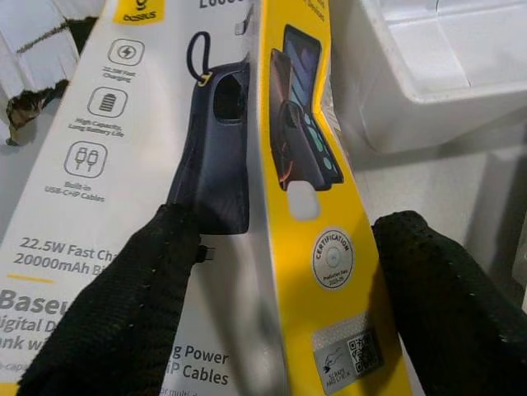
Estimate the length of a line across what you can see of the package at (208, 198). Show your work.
True size ≈ 10.6 cm
Opposite edges: (21, 198), (359, 198)
Size in the image = 359 - 21 = 338 px
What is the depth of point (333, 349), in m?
0.08
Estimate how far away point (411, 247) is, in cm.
8.2
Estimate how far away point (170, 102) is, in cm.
12.5
